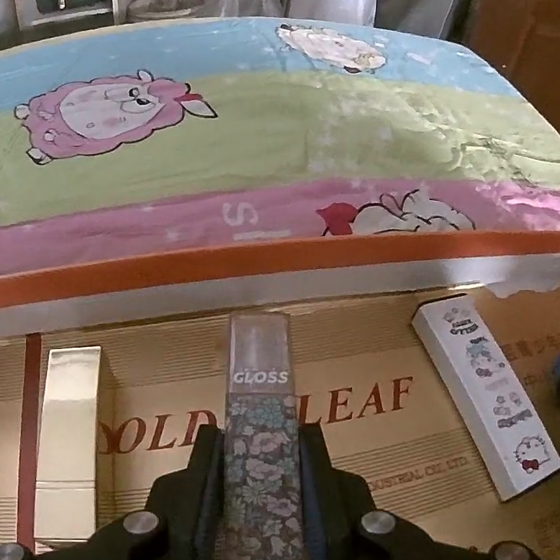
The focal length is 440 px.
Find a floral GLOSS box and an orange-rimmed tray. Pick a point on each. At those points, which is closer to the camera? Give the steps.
Floral GLOSS box: at (260, 447), depth ~ 11.1 cm
Orange-rimmed tray: at (195, 264), depth ~ 13.7 cm
Comparison: 11.1 < 13.7
Answer: floral GLOSS box
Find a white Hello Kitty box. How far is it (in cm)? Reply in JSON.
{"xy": [487, 396], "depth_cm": 13.2}
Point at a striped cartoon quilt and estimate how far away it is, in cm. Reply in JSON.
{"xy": [232, 145], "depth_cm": 22.0}
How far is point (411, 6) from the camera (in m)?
1.032
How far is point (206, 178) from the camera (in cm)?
20.3
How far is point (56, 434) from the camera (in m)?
0.109
